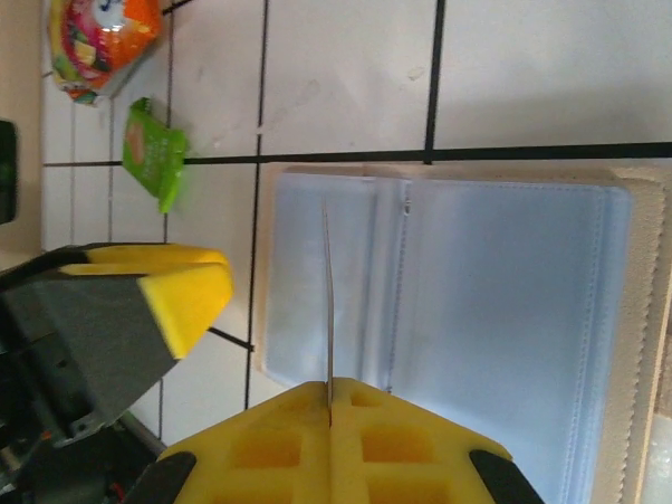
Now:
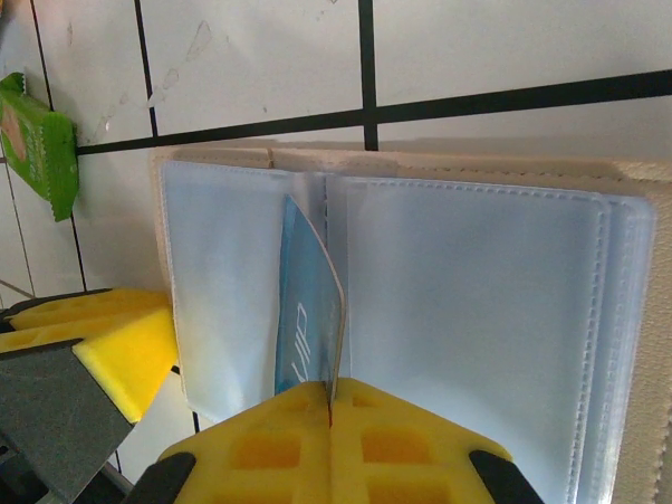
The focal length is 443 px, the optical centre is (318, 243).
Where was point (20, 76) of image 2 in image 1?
[146, 100]
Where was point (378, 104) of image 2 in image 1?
[435, 148]
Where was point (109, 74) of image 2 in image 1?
[227, 107]
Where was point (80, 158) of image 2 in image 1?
[186, 166]
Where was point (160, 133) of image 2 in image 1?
[262, 153]
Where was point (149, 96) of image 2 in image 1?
[258, 126]
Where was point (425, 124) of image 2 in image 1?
[465, 163]
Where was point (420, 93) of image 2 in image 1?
[464, 143]
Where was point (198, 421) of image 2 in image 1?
[249, 387]
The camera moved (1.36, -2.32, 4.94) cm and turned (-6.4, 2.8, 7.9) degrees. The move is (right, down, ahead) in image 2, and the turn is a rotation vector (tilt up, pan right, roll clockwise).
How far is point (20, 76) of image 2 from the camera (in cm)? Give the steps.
Same point in image 1: (146, 100)
Lens distortion: small
With the camera's turn undone = (146, 100) rotated by (6.4, -2.8, -7.9) degrees = (90, 68)
Disparity in x = 90 − 20 = 70 px
Pixels from centre = 90 − 318 = -228 px
Depth = (focal length × move right − pixels from centre × move ahead) ÷ disparity = (443 × 1.36 − (-228) × 4.94) ÷ 70 = (602.48 − (-1126.32)) ÷ 70 = 1728.8 ÷ 70 = 24.7 cm
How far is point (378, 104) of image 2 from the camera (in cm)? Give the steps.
Same point in image 1: (435, 148)
Lens distortion: small
With the camera's turn undone = (435, 148) rotated by (6.4, -2.8, -7.9) degrees = (398, 82)
Disparity in y = 82 − 104 = -22 px
Pixels from centre = 82 − 243 = -161 px
Depth = (focal length × move down − pixels from centre × move ahead) ÷ disparity = (443 × (-2.32) − (-161) × 4.94) ÷ (-22) = (-1027.76 − (-795.34)) ÷ (-22) = -232.42 ÷ (-22) = 10.6 cm
